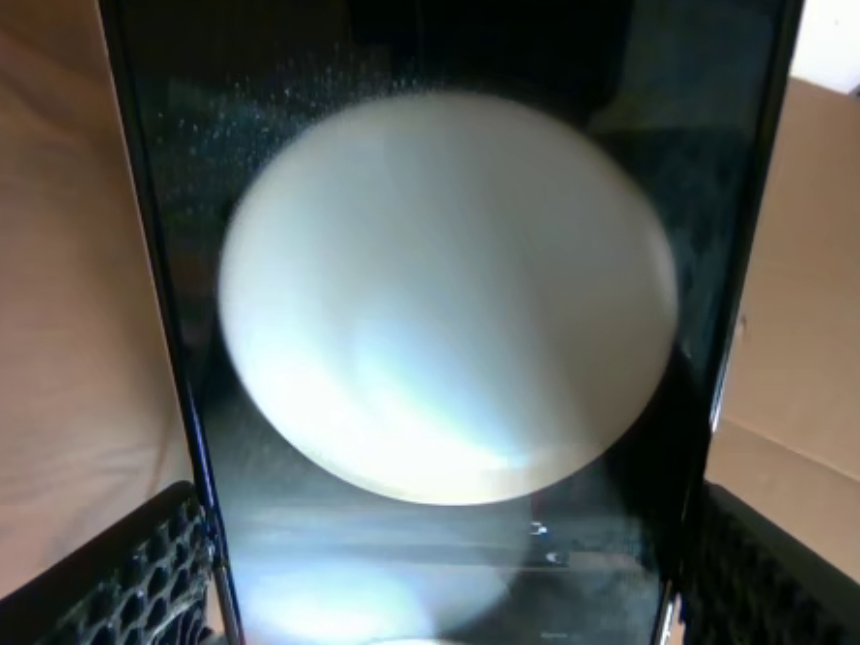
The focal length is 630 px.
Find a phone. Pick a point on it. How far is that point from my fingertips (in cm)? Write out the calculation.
Where the fingertips would meet: pixel (444, 519), depth ≈ 9.5 cm
Phone: pixel (628, 37), depth ≈ 6.4 cm
Ahead = object depth - fingertip depth = 6.4 - 9.5 = -3.1 cm
Right of the fingertips ≈ 1.9 cm
Down from the fingertips ≈ -6.0 cm
Distance = √(ahead² + right² + down²) = √((-3.1)² + 1.9² + (-6.0)²) = 7.0 cm
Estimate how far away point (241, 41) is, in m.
0.065
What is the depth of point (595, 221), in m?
0.072
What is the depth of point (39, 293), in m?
0.247
